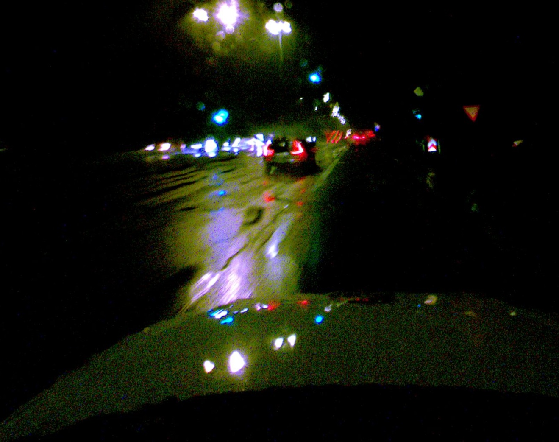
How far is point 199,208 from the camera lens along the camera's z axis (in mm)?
8881

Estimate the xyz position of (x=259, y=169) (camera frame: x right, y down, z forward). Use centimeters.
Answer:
(-76, -188, 1584)

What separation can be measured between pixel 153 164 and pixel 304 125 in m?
12.4

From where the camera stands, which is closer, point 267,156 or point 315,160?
point 267,156

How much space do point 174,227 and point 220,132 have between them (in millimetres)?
20852

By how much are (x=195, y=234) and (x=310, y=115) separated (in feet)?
12.3

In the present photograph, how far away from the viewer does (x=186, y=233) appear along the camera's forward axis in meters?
6.82

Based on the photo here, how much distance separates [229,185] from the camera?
12.4 metres

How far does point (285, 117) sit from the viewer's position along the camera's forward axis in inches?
1941

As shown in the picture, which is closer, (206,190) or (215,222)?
(215,222)

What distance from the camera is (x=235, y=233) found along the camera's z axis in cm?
656

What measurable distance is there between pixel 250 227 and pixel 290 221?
0.69 meters

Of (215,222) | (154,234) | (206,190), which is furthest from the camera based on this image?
(206,190)

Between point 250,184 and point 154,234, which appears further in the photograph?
point 250,184

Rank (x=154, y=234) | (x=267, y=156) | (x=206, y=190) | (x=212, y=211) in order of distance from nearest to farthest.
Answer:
(x=154, y=234) → (x=212, y=211) → (x=206, y=190) → (x=267, y=156)

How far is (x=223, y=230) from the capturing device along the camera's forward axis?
683cm

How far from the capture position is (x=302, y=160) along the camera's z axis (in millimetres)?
15976

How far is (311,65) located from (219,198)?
17.7 m

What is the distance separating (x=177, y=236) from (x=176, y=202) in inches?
131

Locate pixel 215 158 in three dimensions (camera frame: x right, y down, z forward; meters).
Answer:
(-3.56, -3.42, 23.80)

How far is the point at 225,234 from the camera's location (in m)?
6.62

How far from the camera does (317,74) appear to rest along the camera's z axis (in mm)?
25016

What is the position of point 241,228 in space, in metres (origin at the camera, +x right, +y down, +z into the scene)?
(-0.60, 0.10, 7.05)
